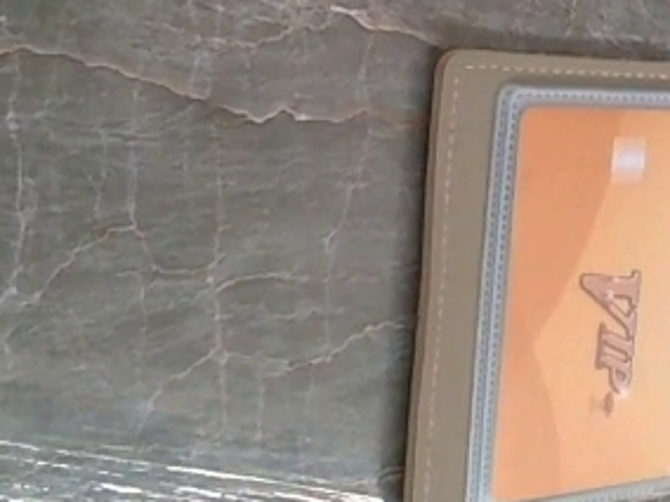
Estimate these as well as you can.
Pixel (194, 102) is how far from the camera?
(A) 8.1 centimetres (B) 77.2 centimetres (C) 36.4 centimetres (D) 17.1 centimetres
(D)
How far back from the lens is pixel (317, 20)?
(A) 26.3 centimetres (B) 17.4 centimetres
(B)
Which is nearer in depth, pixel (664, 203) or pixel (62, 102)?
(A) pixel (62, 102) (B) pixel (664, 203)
(A)
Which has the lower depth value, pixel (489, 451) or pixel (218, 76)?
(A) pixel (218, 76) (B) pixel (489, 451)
(A)
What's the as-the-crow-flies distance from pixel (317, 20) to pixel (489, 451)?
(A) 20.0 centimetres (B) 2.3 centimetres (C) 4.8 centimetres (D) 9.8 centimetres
(D)
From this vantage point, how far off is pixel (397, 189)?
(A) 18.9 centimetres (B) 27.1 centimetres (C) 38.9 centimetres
(A)
